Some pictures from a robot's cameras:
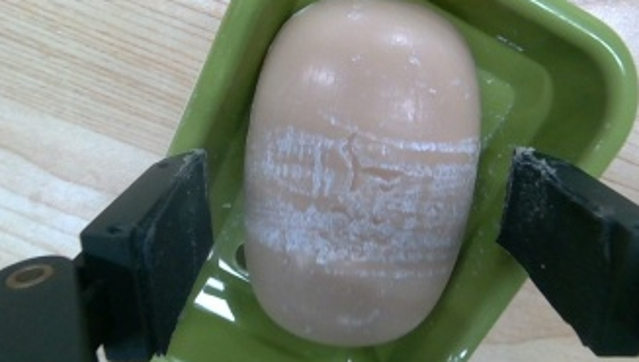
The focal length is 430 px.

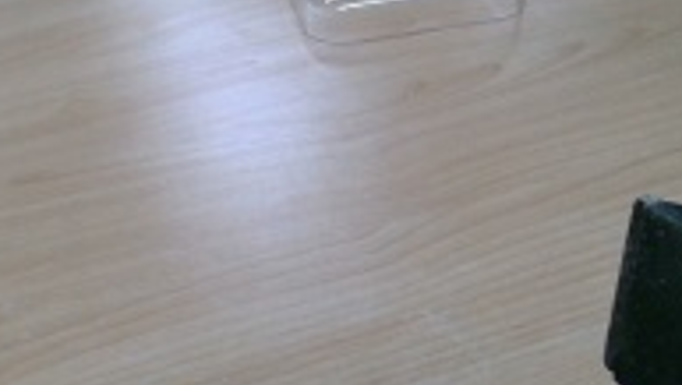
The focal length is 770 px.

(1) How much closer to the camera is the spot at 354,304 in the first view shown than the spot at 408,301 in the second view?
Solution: 0.196 metres
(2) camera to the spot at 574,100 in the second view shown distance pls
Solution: 0.374 metres
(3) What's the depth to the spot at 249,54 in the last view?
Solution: 0.421 metres
